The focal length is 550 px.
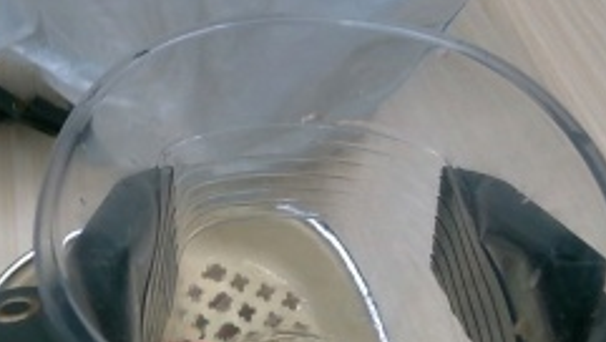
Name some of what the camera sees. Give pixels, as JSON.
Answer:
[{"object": "glass", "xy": [330, 96]}]

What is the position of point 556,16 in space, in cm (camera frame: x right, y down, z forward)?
(20.4, -12.5, 45.9)

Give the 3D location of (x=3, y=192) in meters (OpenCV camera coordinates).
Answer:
(-0.195, 0.014, 0.340)

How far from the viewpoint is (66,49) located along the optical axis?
0.233 metres

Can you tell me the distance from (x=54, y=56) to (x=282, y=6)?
0.374 ft

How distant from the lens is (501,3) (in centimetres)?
46.1

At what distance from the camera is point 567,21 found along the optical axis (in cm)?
45.8

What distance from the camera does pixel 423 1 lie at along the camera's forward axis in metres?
0.194

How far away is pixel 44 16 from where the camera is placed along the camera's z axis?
8.58 inches

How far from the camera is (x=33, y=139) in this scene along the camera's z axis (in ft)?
1.183

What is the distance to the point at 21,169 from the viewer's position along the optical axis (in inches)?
13.72

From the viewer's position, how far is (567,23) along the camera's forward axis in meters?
0.456
